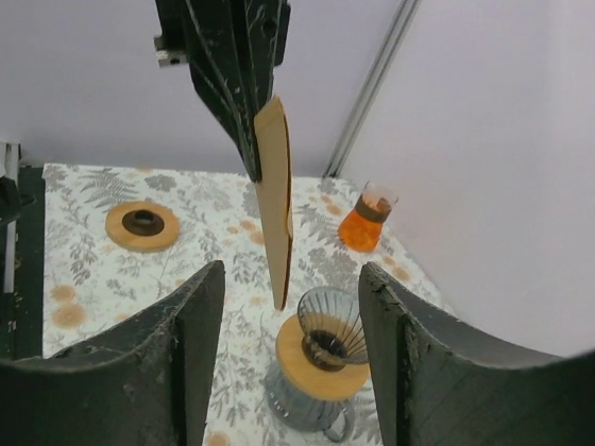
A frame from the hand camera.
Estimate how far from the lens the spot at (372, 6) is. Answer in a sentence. It's about 882 millimetres away.
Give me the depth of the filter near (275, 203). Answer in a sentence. The depth is 223 millimetres.
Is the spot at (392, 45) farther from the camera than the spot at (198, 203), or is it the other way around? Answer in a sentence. I'd go with the spot at (392, 45).
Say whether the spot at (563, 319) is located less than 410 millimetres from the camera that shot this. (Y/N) N
